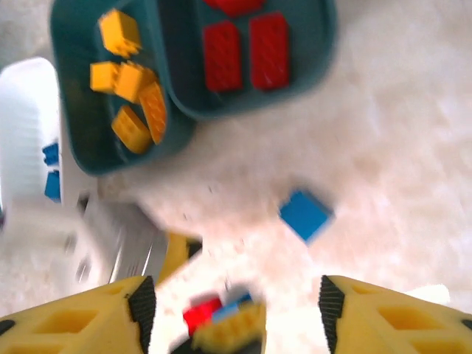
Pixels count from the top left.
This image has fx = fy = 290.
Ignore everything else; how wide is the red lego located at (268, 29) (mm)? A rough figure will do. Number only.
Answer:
37
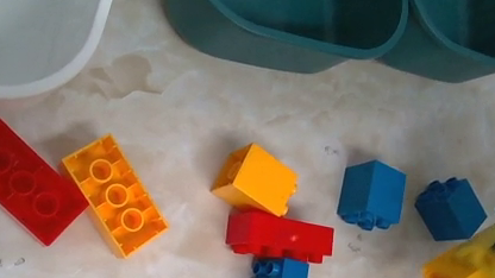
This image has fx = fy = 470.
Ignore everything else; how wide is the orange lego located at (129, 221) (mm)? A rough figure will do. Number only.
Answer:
33
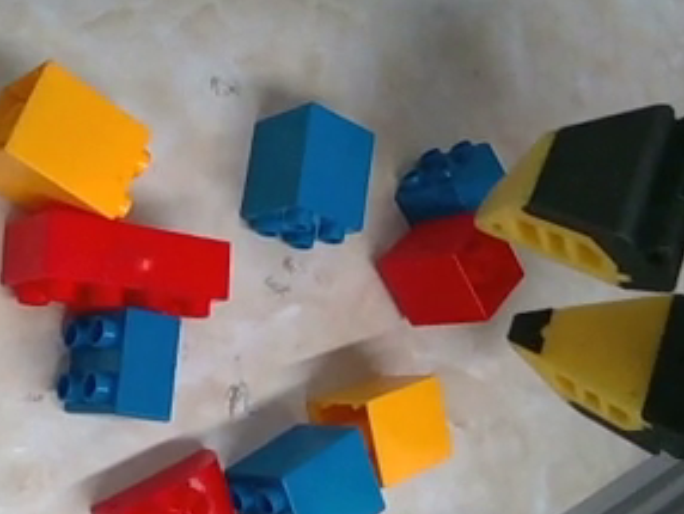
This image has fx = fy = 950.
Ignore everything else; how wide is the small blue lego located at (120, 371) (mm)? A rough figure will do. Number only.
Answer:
33
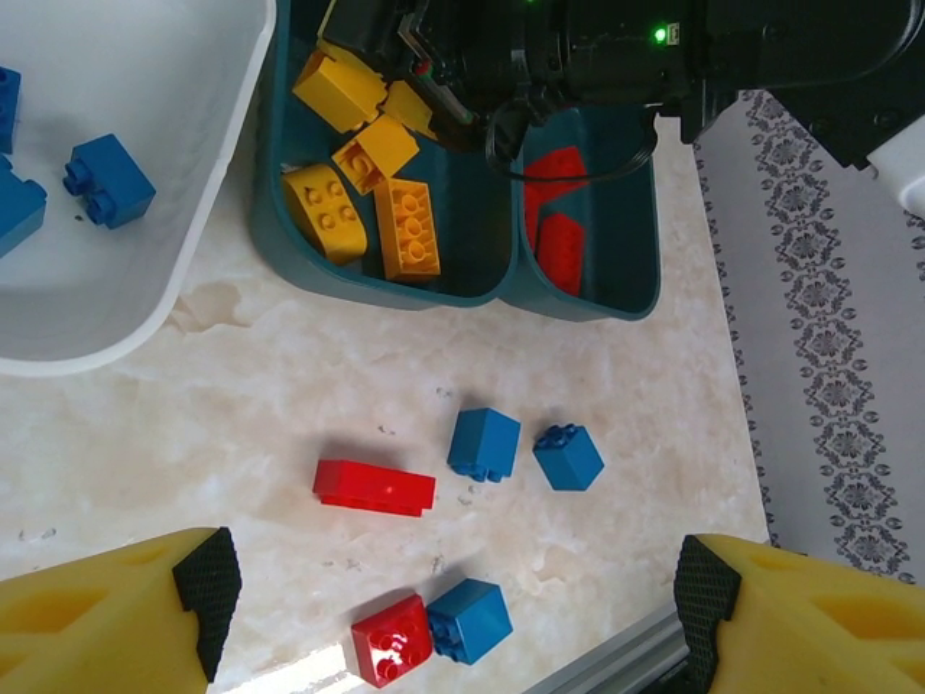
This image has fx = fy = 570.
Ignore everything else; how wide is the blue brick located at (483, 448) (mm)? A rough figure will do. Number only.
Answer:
43
